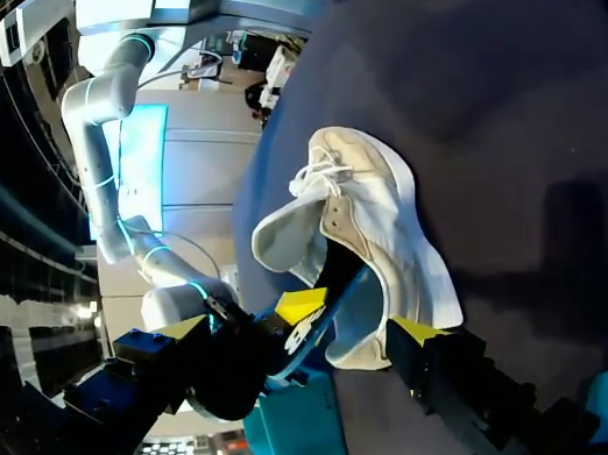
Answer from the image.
**Tell me how far into the scene the point at (x=195, y=220) sits, measured from the camera. No need to be exact.**
about 7 ft

**Tell me how far into the scene the point at (x=107, y=290) sits, measured from the camera. No need to be exact.**
about 5 ft

**Tell me how far into the scene the point at (x=170, y=187) sits, measured from the camera. No need to be exact.**
about 7 ft

**Tell me how far into the scene the point at (x=196, y=87) sits, measured from the camera. No need to be exact.**
about 9 ft

**I'm trying to tell which is farther from the camera, the point at (x=156, y=349) or the point at (x=489, y=93).**
the point at (x=489, y=93)

**Estimate the distance that separates the point at (x=170, y=187) and the point at (x=456, y=72). No need to be exact.**
about 8 ft

**does the point at (x=456, y=72) exceed 0.3 ft in distance from the camera**
yes

